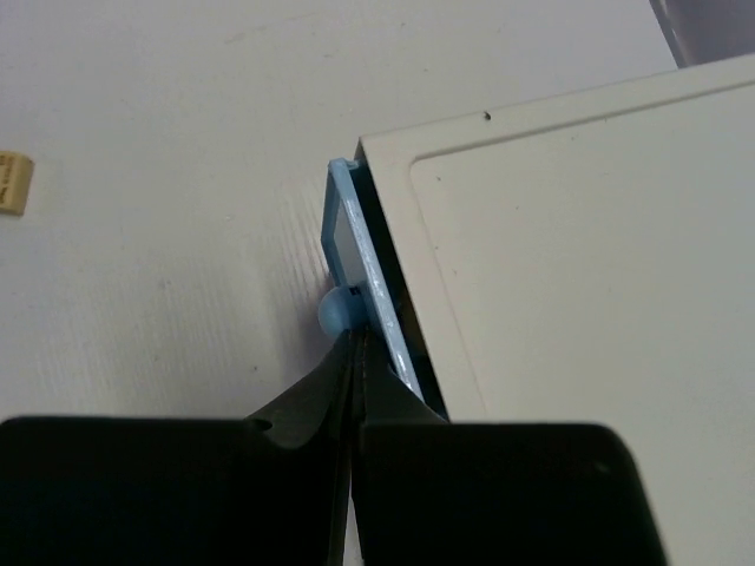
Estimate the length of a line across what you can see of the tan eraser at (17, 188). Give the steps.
Physical span ≈ 3.3 cm
Endpoints: (17, 153), (17, 215)
Span in the image = 215 - 153 = 62 px
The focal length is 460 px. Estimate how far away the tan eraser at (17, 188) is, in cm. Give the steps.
Distance = focal length · physical span / span in the image = 460 · 3.3 / 62 = 24.5 cm
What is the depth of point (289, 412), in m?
0.083
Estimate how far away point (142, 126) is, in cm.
27.4
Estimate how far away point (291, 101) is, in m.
0.291
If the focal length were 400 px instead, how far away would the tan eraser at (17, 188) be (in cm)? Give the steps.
Distance = focal length · physical span / span in the image = 400 · 3.3 / 62 = 21.3 cm
